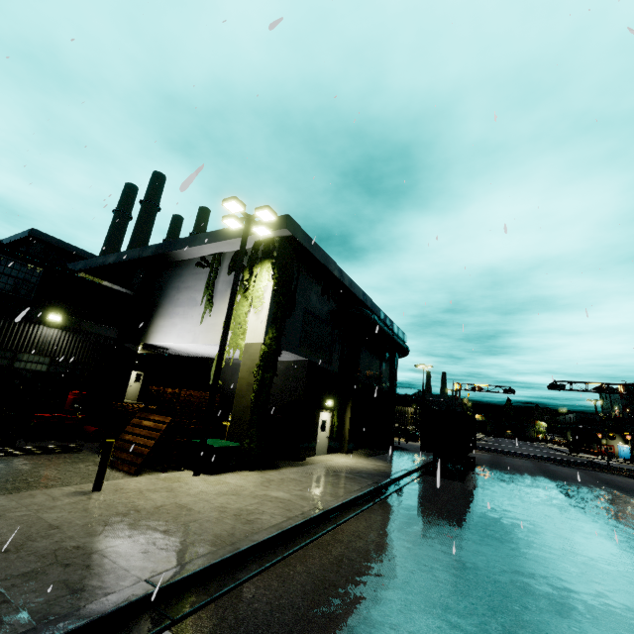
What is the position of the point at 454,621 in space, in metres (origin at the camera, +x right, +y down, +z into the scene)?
(2.12, 4.71, 4.90)

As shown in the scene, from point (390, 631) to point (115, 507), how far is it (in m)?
6.04

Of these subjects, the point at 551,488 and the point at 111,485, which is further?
the point at 551,488

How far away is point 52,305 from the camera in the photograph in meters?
14.9

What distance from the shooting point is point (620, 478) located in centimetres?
2841

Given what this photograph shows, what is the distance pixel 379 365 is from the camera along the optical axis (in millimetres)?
28375

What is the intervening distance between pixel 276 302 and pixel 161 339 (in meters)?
7.60

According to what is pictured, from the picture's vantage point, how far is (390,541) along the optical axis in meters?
7.74

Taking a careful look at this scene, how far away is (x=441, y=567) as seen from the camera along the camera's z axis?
6695mm

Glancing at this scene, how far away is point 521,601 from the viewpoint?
5719 millimetres

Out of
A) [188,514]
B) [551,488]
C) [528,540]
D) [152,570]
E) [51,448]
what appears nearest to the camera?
[152,570]

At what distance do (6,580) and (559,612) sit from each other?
8571 mm

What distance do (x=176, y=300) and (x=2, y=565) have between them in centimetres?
1430

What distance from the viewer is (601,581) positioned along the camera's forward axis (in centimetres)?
699

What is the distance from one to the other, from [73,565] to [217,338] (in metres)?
11.0

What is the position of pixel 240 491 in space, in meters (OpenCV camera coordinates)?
(-2.26, 5.14, 9.32)

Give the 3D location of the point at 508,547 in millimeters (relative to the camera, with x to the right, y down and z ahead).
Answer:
(5031, 6045, 8320)

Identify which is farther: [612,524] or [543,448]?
[543,448]

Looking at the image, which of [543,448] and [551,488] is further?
[543,448]

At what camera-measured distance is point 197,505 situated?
25.4 feet

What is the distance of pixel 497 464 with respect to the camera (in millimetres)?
28016

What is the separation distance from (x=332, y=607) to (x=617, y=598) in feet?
19.6

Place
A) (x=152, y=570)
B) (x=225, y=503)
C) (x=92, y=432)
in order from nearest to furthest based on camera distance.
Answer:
(x=152, y=570) < (x=225, y=503) < (x=92, y=432)
